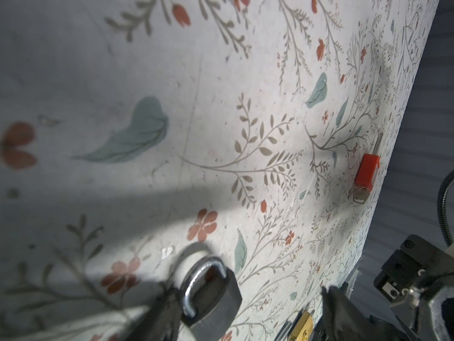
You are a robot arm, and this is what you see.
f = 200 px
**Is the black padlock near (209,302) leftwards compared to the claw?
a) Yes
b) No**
a

